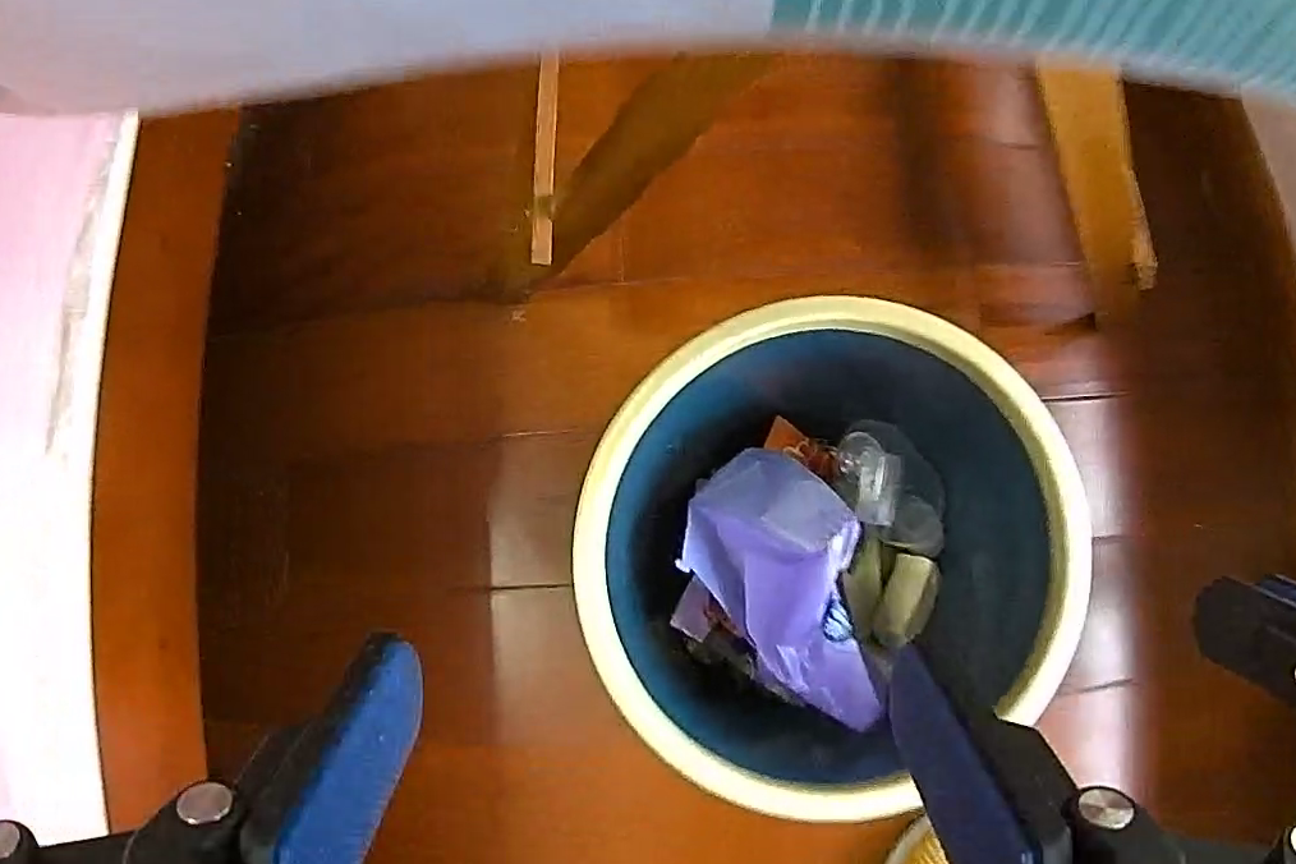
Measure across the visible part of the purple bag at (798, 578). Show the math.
Physical size ≈ 12.8 cm
Opposite edges: (713, 475), (863, 657)
Size in pixels = √((863 - 713)² + (657 - 475)²) = 236 px
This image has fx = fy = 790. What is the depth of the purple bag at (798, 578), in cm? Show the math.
Distance from the camera = focal length × physical size / size in pixels = 790 × 12.8 / 236 = 42.8 cm
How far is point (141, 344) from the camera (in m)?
0.409
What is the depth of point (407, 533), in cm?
61.3
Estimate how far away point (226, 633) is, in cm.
60.7
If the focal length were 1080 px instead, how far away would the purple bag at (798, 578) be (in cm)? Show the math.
Distance from the camera = focal length × physical size / size in pixels = 1080 × 12.8 / 236 = 58.6 cm
